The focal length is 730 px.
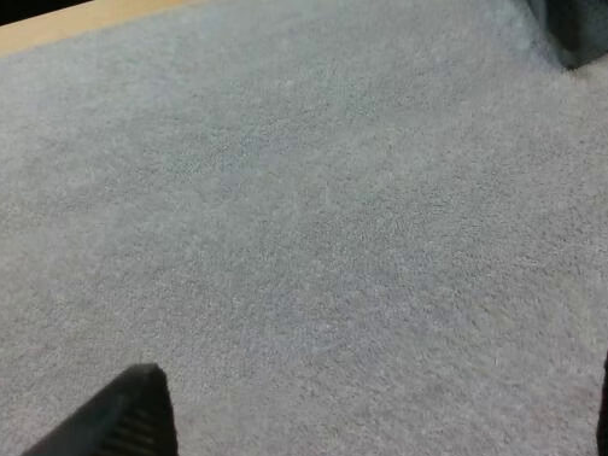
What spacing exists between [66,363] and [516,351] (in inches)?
9.04

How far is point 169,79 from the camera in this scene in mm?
555

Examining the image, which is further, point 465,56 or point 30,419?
point 465,56

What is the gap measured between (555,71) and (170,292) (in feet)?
0.967

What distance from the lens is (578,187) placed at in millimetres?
421

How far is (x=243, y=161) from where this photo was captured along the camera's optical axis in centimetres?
48.3

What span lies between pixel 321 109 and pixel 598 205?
0.197 m

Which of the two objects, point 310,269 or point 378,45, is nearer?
point 310,269

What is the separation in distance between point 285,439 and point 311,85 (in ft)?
0.893

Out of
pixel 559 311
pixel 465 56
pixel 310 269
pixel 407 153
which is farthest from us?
pixel 465 56

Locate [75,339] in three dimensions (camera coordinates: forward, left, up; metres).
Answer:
(0.403, 0.121, -0.059)

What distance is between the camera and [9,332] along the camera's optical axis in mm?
413

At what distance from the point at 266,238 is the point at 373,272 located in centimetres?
7.0

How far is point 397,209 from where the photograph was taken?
433 mm

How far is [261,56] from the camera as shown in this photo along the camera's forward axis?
560mm

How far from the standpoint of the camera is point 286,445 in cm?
34.1

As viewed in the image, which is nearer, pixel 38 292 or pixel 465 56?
pixel 38 292

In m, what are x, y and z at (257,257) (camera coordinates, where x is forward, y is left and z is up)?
(0.424, 0.027, -0.017)

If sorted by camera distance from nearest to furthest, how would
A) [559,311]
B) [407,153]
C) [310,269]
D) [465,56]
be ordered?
[559,311], [310,269], [407,153], [465,56]

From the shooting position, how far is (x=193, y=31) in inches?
23.32

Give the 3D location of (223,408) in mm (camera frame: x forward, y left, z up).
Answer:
(360, 39, -87)

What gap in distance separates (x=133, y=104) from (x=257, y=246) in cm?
17.6

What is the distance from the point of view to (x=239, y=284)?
0.412m
